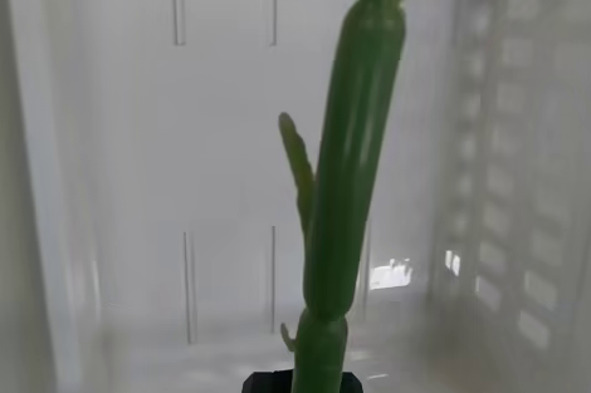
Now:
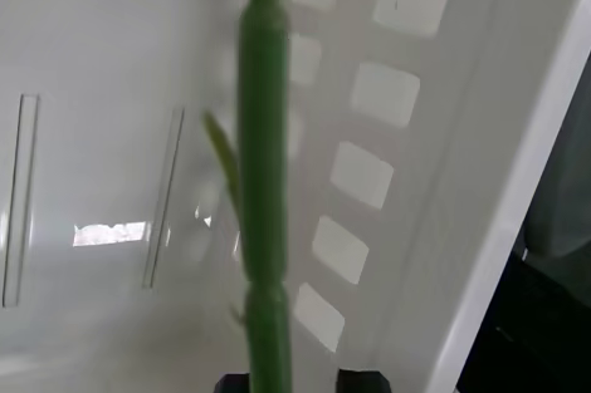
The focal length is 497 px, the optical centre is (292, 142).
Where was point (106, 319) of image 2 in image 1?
[406, 331]
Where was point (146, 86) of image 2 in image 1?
[418, 204]
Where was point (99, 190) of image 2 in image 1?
[399, 260]
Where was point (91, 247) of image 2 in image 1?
[396, 291]
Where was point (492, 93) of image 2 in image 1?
out of view
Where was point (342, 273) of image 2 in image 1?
[545, 303]
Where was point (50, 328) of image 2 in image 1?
[379, 335]
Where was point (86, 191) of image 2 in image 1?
[393, 261]
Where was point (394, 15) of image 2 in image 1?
[553, 164]
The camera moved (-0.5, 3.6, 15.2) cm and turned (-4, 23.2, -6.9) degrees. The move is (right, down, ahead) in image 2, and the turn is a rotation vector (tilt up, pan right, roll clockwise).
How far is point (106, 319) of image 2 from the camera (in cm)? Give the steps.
Same point in image 1: (406, 331)
Lens distortion: small
Corrected for the turn = (406, 331) rotated by (4, -23.2, 6.9) degrees = (181, 292)
Disparity in x = 181 − 106 = 75 px
Pixels from centre = 181 − 292 = -111 px
Depth = (focal length × move right − pixels from centre × move ahead) ÷ disparity = (497 × (-0.5) − (-111) × 15.2) ÷ 75 = (-248.5 − (-1687.2)) ÷ 75 = 1438.7 ÷ 75 = 19.2 cm
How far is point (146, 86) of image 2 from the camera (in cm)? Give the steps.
Same point in image 1: (418, 204)
Lens distortion: small
Corrected for the turn = (418, 204) rotated by (4, -23.2, 6.9) degrees = (208, 170)
Disparity in y = 170 − 86 = 84 px
Pixels from centre = 170 − 142 = 28 px
Depth = (focal length × move down − pixels from centre × move ahead) ÷ disparity = (497 × 3.6 − 28 × 15.2) ÷ 84 = (1789.2 − 425.6) ÷ 84 = 1363.6 ÷ 84 = 16.2 cm
